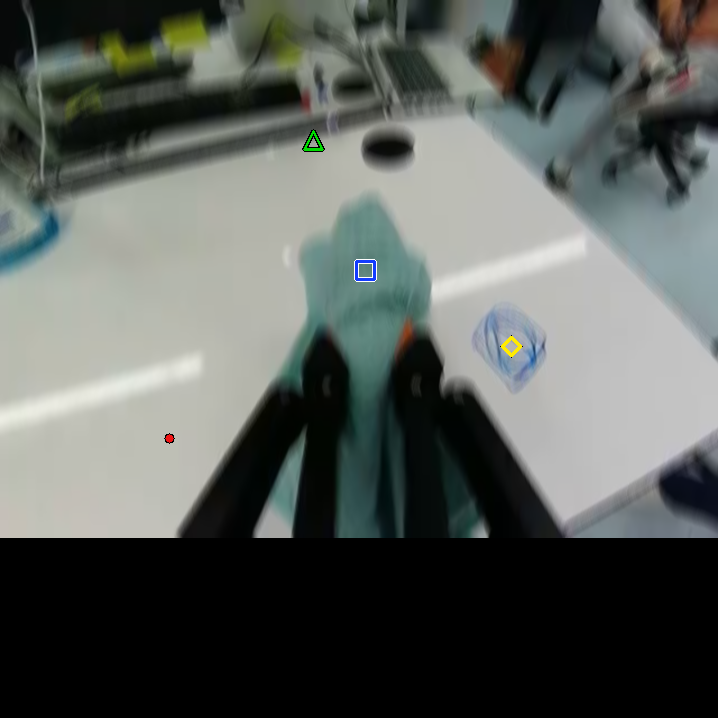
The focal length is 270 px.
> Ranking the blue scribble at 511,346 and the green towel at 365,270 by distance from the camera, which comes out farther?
the blue scribble
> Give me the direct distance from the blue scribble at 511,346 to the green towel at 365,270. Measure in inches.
around 8 in
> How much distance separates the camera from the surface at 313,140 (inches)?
around 19 in
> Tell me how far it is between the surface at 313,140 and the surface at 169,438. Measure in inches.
around 18 in
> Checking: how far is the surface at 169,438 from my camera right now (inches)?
around 9 in
